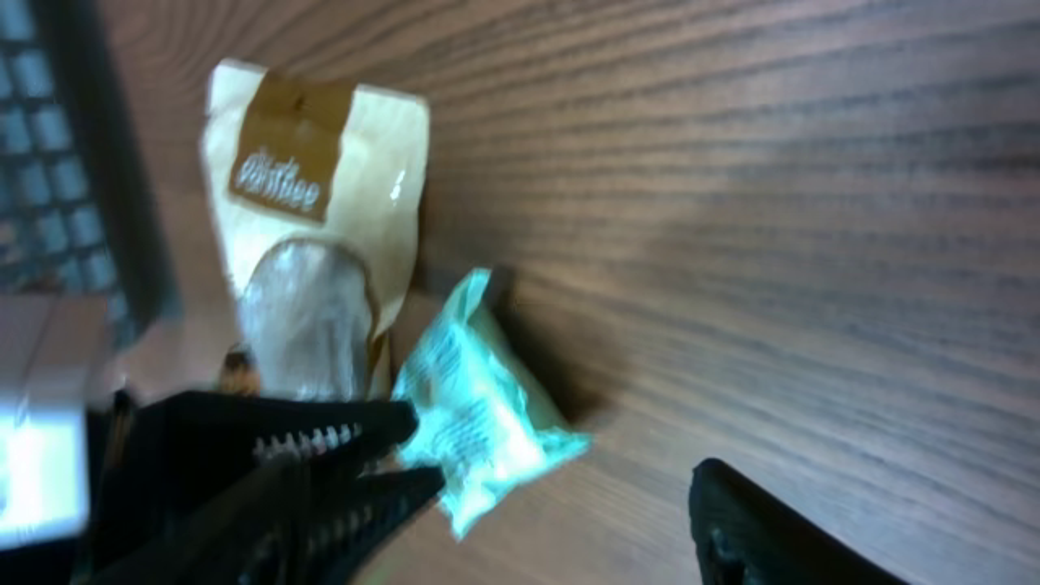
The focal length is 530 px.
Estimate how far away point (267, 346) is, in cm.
28.3
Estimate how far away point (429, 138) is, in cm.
21.5
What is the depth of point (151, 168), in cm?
42.8
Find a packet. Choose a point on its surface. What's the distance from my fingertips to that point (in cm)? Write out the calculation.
Where the fingertips would meet: pixel (514, 483), depth ≈ 9.5 cm
Packet: pixel (496, 437), depth ≈ 19.1 cm
Ahead = object depth - fingertip depth = 19.1 - 9.5 = 9.6 cm
Right of the fingertips ≈ -0.7 cm
Down from the fingertips ≈ 1.9 cm
Distance = √(ahead² + right² + down²) = √(9.6² + (-0.7)² + 1.9²) = 9.8 cm
